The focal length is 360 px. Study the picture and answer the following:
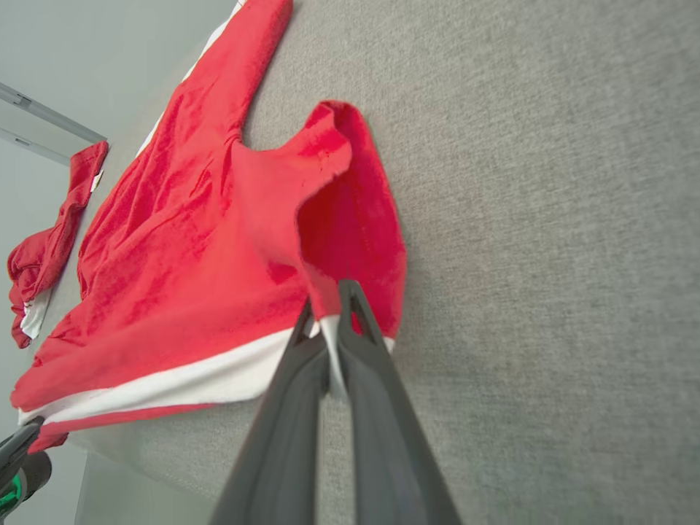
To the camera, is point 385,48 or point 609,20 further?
point 385,48

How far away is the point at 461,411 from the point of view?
12.2 centimetres

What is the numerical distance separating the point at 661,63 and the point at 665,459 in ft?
0.36

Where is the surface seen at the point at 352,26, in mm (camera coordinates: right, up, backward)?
(2, 132, -200)

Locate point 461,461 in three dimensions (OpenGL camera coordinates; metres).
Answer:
(0.037, -0.065, -0.120)

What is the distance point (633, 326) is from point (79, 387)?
273mm

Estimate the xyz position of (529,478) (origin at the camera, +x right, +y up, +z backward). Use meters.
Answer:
(0.053, -0.064, -0.109)

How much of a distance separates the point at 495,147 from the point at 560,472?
105 millimetres

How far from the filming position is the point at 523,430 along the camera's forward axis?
11.1 cm

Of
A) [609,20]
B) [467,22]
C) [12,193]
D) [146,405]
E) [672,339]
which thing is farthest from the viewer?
[12,193]

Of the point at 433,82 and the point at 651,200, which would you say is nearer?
the point at 651,200

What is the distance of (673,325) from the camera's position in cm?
9.5

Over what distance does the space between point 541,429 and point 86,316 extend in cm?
28.9

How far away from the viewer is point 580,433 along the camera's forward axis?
0.10m

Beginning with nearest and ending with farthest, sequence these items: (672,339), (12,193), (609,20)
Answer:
(672,339)
(609,20)
(12,193)

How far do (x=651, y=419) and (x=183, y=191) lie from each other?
0.876 ft

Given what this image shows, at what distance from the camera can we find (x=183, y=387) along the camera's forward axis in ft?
0.60

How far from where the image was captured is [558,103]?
0.12m

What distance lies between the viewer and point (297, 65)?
22.4cm

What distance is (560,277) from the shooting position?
11.2 cm

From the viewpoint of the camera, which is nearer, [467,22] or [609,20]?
[609,20]

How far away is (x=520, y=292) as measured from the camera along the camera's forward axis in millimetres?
117
